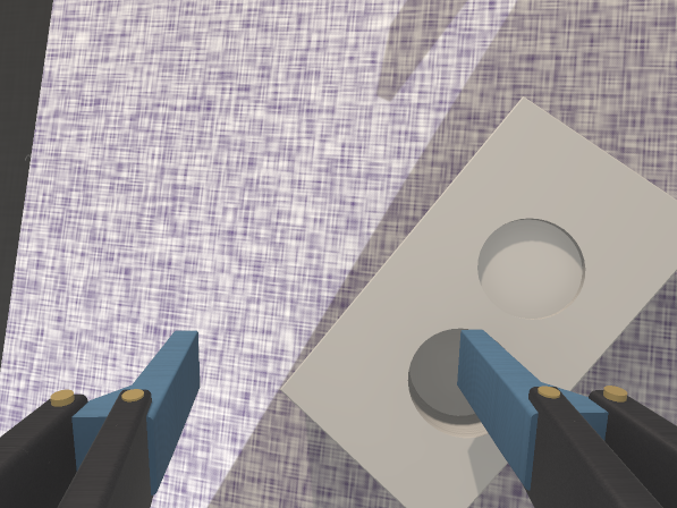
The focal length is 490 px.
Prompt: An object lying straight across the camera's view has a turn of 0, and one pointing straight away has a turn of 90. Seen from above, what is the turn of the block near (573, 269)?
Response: 50°

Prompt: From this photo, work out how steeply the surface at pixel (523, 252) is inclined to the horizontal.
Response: 0°

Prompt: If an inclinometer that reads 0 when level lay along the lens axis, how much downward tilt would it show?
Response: 81°

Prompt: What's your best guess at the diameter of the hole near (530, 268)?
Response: 1.3 inches

